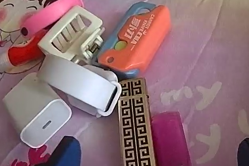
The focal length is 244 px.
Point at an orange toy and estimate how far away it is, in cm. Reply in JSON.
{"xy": [139, 37], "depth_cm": 18.3}
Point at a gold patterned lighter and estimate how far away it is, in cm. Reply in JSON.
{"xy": [139, 136], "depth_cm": 14.6}
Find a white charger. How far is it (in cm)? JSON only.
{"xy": [36, 111], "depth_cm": 15.0}
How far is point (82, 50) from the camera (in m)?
0.18
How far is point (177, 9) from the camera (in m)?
0.22
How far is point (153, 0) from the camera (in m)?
0.23
